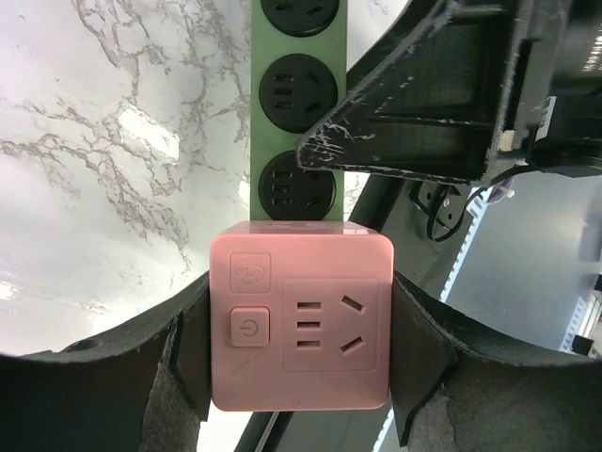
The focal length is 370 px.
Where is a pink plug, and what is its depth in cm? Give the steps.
Pixel: (301, 283)
Endpoints: (211, 316), (390, 316)
Size in pixels = 390 - 211 = 179 px
True size ≈ 5.7 cm
Depth = focal length × true size / size in pixels = 370 × 5.7 / 179 = 11.8 cm
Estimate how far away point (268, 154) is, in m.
0.175
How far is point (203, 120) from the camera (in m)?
0.223
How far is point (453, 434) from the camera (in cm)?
7.3
